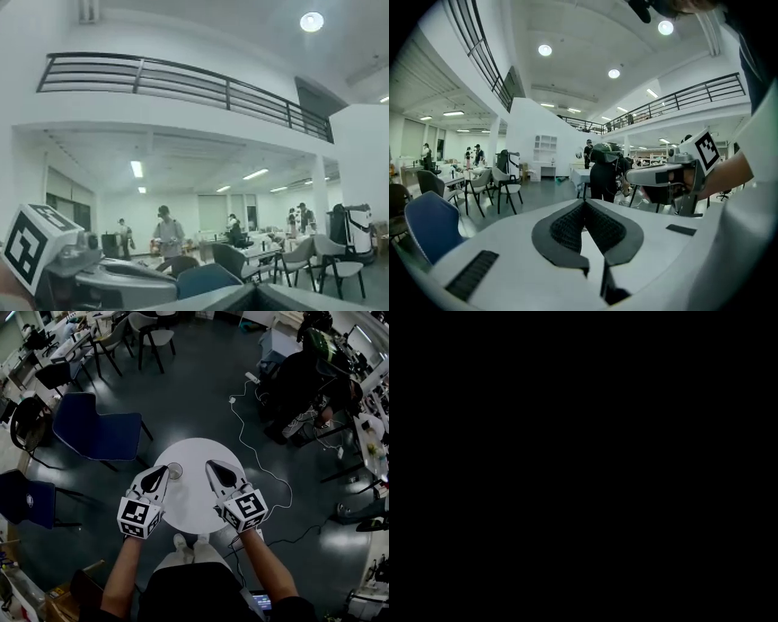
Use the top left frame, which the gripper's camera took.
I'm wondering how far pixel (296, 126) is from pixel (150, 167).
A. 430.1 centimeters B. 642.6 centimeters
A. 430.1 centimeters
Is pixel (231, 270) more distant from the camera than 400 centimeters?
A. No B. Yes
A. No
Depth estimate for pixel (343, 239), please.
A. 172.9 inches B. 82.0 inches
B. 82.0 inches
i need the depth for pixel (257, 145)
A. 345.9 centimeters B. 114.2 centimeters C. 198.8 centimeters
A. 345.9 centimeters
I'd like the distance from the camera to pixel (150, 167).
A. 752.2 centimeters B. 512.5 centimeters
B. 512.5 centimeters
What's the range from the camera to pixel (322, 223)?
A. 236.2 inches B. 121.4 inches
B. 121.4 inches
